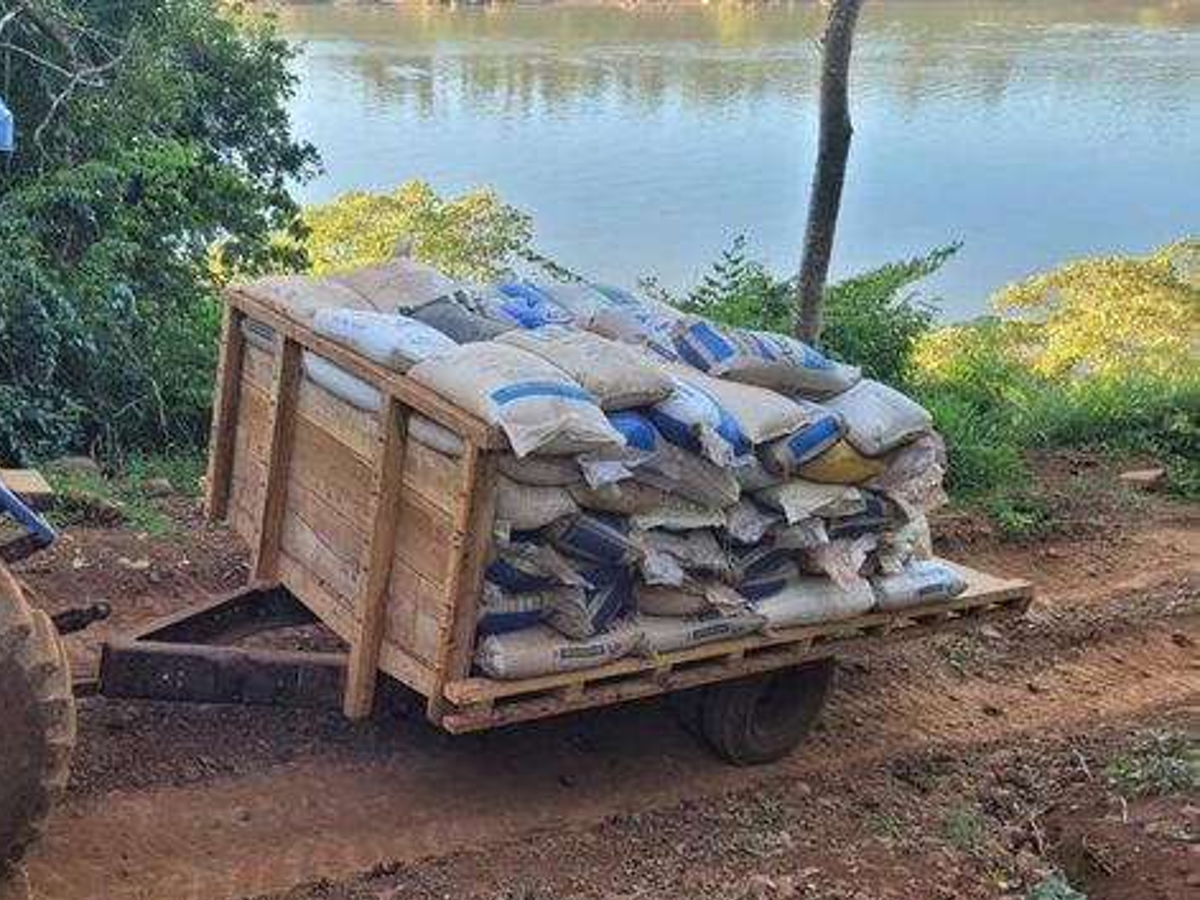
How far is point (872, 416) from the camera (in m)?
3.859
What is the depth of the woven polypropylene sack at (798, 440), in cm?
369.9
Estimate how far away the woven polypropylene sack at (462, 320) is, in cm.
401.2
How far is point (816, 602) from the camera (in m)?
3.891
